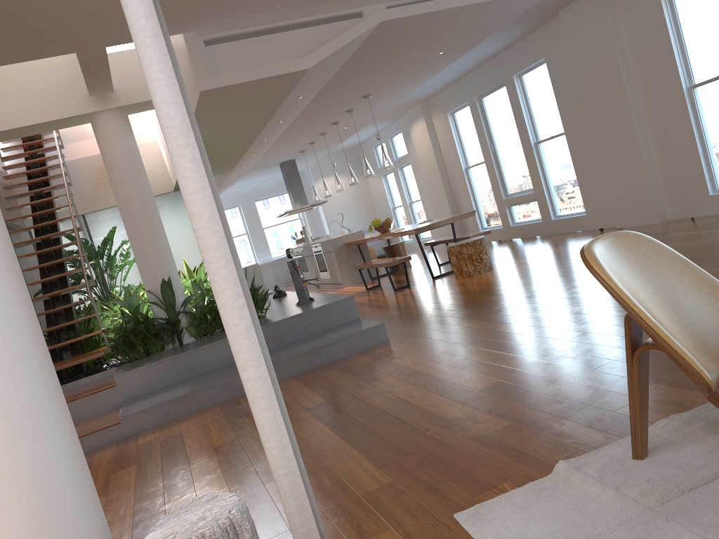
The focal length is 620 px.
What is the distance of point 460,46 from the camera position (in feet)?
22.7

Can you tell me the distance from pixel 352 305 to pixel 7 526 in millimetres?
4138

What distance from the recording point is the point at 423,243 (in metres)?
13.3

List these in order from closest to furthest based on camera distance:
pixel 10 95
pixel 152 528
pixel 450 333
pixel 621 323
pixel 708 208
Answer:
pixel 152 528
pixel 621 323
pixel 450 333
pixel 10 95
pixel 708 208

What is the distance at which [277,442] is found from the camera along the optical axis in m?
1.91

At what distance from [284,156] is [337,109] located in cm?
332

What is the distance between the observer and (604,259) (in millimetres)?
1804

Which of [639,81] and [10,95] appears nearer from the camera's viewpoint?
[10,95]

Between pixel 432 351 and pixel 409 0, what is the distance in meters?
3.11

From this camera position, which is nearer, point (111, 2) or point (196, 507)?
point (196, 507)

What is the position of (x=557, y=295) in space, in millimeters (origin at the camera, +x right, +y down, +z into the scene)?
(1531, 204, 4825)

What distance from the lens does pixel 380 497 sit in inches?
90.0

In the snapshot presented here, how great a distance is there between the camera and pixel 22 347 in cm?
159

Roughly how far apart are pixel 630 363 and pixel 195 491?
2.04 meters

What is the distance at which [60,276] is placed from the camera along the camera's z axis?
6.58 m

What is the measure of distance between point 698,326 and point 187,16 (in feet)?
12.7

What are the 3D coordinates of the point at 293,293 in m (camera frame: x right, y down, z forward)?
(-0.80, 0.29, 7.56)

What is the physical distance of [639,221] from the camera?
729 cm

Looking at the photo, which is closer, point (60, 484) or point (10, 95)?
point (60, 484)

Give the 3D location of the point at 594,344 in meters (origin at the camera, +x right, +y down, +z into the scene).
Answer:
(1.26, 0.40, 3.35)

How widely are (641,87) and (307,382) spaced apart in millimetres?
5080

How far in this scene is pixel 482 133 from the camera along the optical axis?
32.7 ft

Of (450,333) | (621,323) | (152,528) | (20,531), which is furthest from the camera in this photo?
(450,333)
